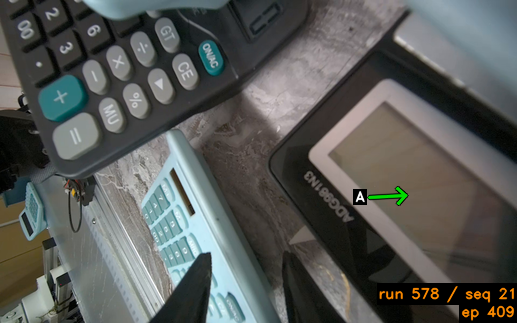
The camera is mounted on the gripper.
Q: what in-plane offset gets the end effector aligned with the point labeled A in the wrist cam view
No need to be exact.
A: Right: 45 mm, then up: 56 mm.
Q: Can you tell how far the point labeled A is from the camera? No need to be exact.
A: 52 mm.
